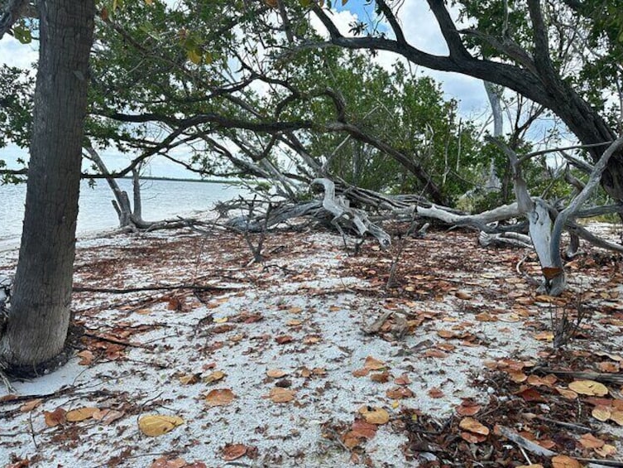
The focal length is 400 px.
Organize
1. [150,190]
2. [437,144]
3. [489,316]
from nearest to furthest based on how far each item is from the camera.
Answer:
[489,316] → [437,144] → [150,190]

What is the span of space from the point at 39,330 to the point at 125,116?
3575 millimetres

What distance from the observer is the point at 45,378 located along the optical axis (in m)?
2.10

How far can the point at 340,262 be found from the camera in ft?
15.2

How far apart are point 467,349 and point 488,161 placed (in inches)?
168

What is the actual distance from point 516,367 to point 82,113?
2.58 metres

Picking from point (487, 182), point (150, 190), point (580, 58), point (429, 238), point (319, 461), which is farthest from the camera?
point (150, 190)

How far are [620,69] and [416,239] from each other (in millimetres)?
3463

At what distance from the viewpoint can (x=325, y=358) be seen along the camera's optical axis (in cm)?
220

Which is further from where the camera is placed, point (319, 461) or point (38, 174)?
point (38, 174)

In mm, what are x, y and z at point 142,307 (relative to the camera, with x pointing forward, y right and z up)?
(3186, -1347, -587)

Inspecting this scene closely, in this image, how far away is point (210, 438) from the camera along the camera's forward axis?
1574 mm

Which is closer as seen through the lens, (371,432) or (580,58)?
(371,432)

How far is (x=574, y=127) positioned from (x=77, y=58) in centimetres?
436

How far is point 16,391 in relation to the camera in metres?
1.98

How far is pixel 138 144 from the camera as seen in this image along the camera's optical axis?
5685 millimetres

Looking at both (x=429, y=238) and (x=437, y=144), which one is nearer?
(x=429, y=238)

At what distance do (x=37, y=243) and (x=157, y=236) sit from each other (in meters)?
7.10

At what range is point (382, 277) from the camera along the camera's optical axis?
12.7ft

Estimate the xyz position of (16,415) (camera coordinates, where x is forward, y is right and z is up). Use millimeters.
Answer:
(1778, -1318, -810)

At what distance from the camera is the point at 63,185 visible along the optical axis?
211cm

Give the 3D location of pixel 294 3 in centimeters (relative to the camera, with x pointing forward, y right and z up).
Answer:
(512, -22, 293)

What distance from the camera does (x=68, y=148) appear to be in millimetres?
2099
